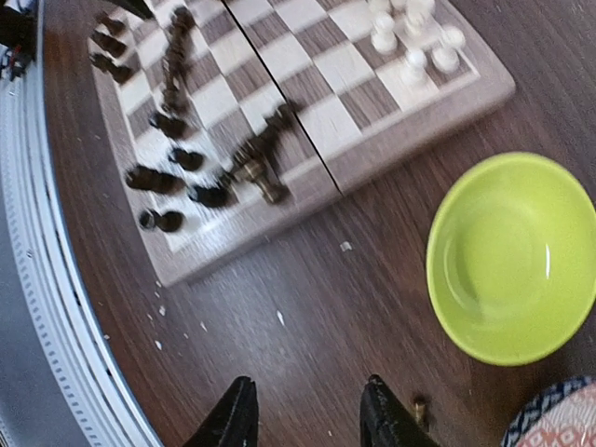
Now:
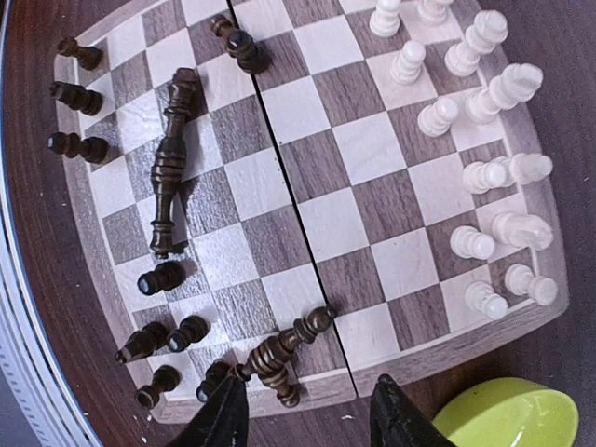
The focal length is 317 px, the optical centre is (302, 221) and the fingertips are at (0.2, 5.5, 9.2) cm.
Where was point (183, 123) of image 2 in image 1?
[181, 34]
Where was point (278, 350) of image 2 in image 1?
[256, 141]
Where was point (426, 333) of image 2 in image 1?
[377, 111]
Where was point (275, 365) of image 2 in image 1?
[253, 152]
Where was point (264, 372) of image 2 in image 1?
[245, 161]
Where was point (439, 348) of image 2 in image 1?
[396, 124]
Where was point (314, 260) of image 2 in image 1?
[275, 81]
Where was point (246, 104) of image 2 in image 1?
[221, 17]
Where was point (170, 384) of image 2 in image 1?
[173, 221]
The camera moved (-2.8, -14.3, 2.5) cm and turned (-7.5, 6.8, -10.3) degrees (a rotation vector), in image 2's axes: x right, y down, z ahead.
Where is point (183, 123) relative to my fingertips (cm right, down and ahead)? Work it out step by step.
Same point in image 1: (181, 34)
Lens distortion: too large to triangulate
Depth ≈ 15.2 cm
Right of the camera ≈ -6.2 cm
Down from the camera ≈ -5.1 cm
Offset = (right, down, depth) - fingertips = (-6.2, -5.1, 15.2) - (0.2, 5.5, 9.2) = (-6.4, -10.6, 6.0) cm
Would closing now pinch that exact spot? no
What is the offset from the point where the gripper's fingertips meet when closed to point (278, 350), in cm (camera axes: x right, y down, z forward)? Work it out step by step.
Same point in image 1: (256, 141)
Lens distortion: small
Without the rotation = (256, 141) rotated by (7.5, -6.8, 10.3) degrees = (234, 82)
Parallax in y = 82 - 350 = -268 px
Pixels from centre = 82 - 221 = -139 px
Depth = (focal length × move down - pixels from centre × move ahead) / parallax = (317 × (-14.3) - (-139) × 2.5) / (-268) = (-4533.1 - (-347.5)) / (-268) = -4185.6 / (-268) = 15.6 cm
Right of the camera ≈ -1.2 cm
Down from the camera ≈ 6.8 cm
Offset = (right, down, depth) - fingertips = (-1.2, 6.8, 15.6) - (0.2, 5.5, 9.2) = (-1.4, 1.3, 6.4) cm
Would closing now pinch that exact spot? no
